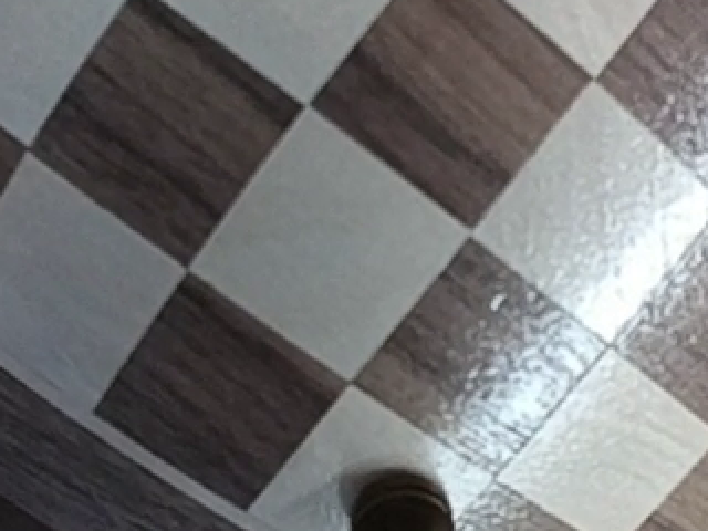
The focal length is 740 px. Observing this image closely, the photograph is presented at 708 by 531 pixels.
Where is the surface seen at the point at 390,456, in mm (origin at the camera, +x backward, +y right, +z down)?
(-119, 6, 31)

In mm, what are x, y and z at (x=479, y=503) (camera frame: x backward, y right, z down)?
(-122, 21, 41)

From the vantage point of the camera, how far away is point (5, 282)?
0.109 meters

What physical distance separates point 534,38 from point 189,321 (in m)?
0.067

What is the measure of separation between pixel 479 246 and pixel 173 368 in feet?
0.166

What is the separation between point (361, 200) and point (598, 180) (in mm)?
36

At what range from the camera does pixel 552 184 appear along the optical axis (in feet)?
0.357

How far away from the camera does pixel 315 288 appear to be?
0.111 m

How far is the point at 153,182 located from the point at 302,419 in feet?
0.142

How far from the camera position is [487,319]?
0.114 meters

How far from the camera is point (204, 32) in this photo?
10.1cm

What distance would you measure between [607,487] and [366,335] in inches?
2.06

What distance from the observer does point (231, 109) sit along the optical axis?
104 millimetres

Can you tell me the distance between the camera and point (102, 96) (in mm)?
103

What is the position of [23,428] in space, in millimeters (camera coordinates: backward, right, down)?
(-115, -56, 27)

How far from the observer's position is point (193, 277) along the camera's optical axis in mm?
110

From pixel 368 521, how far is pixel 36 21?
0.302 feet

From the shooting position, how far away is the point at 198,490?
119 mm
